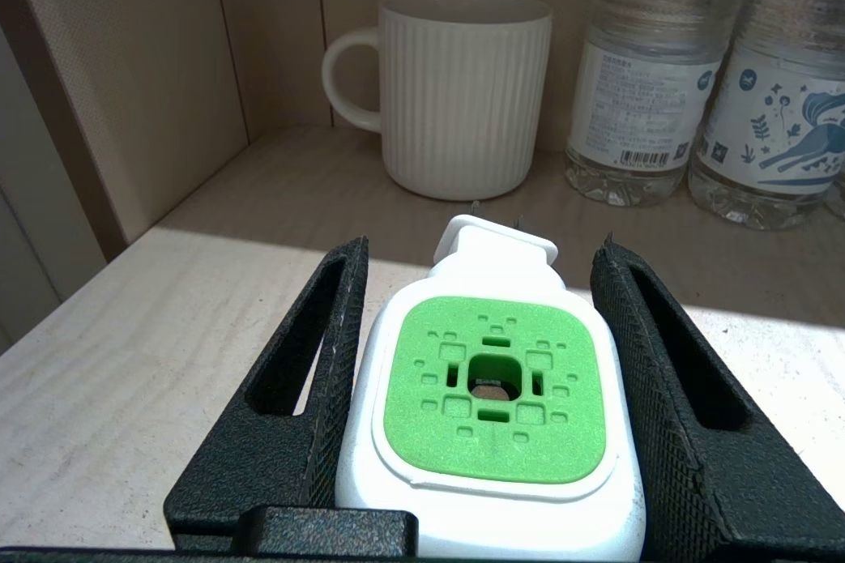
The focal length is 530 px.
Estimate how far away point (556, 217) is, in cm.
30.5
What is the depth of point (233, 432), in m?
0.076
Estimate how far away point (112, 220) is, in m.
0.260
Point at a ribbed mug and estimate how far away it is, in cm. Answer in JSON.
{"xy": [466, 94], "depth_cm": 27.8}
